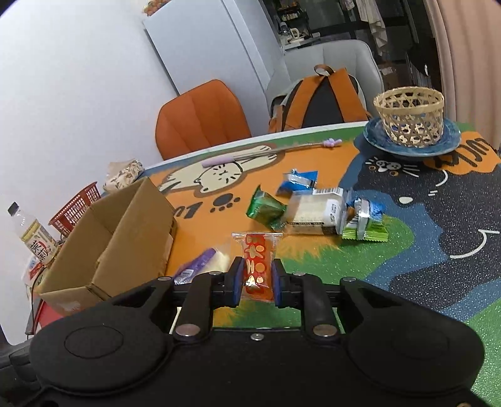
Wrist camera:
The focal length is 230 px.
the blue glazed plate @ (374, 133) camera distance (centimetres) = 31.7
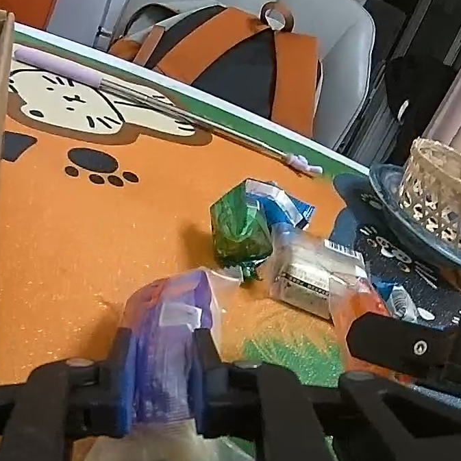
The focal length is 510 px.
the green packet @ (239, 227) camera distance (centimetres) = 28.8
